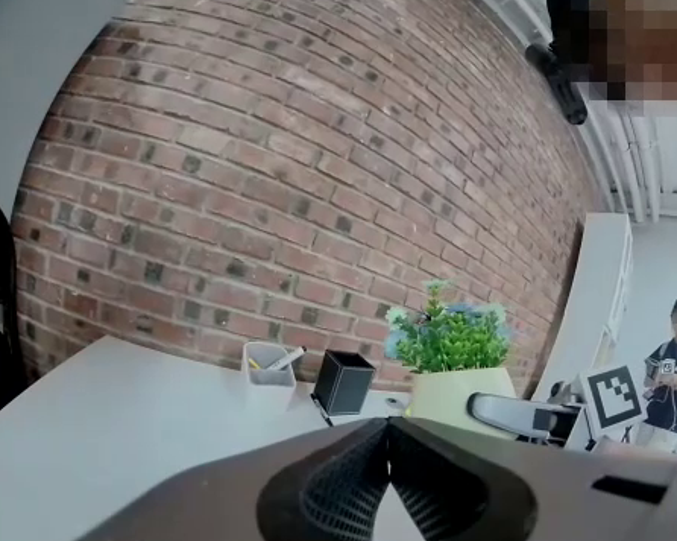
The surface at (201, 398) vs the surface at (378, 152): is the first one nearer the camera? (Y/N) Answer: Y
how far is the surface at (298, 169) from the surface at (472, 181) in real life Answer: roughly 54.8 cm
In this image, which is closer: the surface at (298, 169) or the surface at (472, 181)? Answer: the surface at (298, 169)
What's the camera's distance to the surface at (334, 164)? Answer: roughly 53.2 cm
